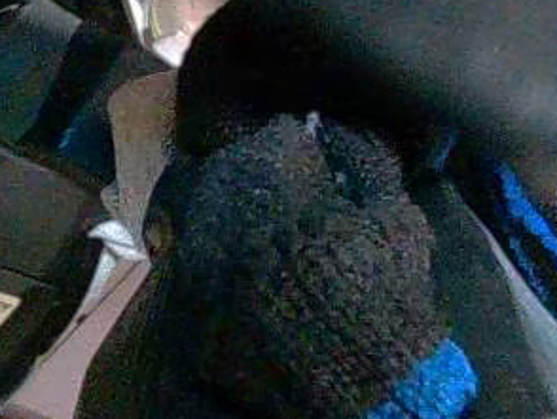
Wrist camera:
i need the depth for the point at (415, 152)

About 2.8 in from the camera.

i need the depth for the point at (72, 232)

About 11.8 in from the camera.

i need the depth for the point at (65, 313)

About 12.8 in from the camera.

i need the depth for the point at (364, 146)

About 2.6 in from the camera.

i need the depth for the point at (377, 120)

About 2.8 in from the camera.

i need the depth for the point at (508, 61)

About 2.6 in from the camera.

